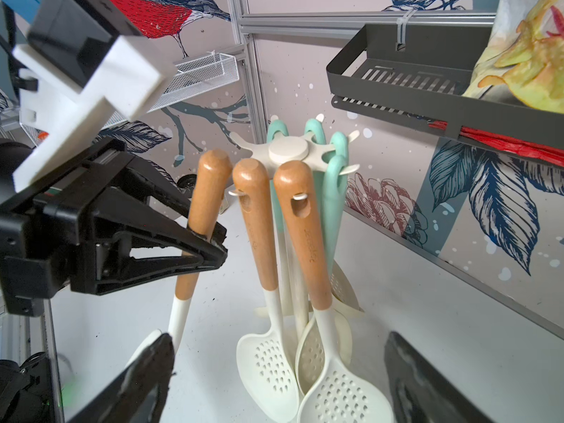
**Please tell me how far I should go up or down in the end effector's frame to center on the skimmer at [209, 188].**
In the gripper's frame, the vertical correction needed to align with the skimmer at [209, 188] is 3.3 cm up.

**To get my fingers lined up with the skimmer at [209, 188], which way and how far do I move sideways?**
Roughly 4.1 cm to the left for the skimmer at [209, 188].

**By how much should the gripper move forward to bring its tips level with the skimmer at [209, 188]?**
7.0 cm or so.

